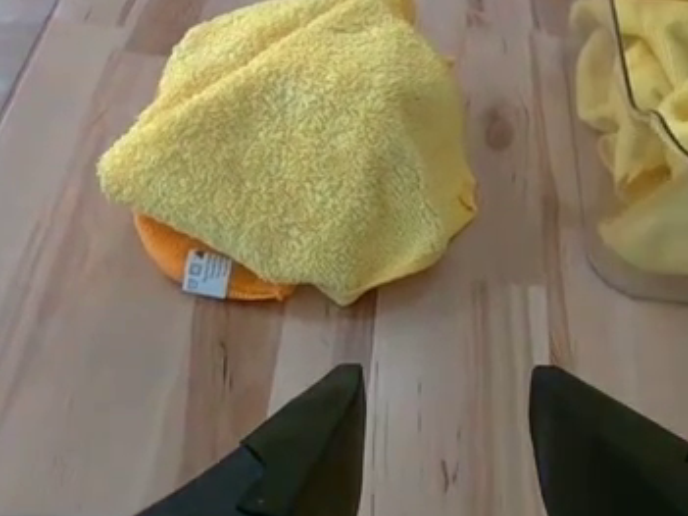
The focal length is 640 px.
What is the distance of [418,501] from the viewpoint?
0.267 meters

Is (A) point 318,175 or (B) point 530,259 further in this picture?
(B) point 530,259

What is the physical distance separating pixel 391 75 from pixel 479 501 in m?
0.203

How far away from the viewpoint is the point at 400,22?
1.116 feet

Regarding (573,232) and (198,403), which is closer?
(198,403)

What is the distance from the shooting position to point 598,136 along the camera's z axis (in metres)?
0.389

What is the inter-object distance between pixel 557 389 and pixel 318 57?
0.835 feet

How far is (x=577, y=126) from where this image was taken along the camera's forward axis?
39.6 centimetres

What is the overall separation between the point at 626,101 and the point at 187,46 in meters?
0.227

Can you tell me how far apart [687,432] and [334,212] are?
199 mm

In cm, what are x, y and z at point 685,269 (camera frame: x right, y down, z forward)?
(17.2, 0.6, 30.5)

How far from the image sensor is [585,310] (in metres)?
0.323

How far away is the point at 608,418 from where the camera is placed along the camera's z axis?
0.260 ft

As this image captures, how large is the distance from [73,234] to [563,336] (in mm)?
254

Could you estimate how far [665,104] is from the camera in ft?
0.929

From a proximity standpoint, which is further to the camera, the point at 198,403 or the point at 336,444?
the point at 198,403

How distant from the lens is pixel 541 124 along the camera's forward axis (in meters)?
0.395

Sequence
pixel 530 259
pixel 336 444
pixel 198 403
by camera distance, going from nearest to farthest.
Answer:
pixel 336 444
pixel 198 403
pixel 530 259

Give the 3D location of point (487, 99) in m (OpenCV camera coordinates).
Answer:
(0.092, -0.101, 0.405)

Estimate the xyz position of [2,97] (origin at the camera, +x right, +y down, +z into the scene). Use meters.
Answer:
(-0.194, -0.091, 0.382)

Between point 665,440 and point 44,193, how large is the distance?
341 mm

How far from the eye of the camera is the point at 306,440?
0.244 feet

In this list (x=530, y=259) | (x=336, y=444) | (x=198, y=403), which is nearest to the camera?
(x=336, y=444)
